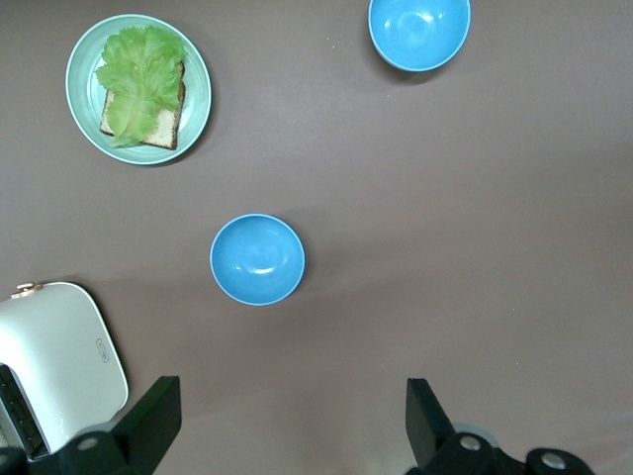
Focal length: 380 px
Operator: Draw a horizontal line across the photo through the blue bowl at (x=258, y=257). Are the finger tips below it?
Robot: yes
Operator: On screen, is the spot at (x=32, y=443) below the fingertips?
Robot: yes
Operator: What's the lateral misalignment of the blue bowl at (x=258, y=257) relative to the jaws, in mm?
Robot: 85mm left
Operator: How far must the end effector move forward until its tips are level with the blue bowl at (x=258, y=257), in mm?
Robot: 431mm
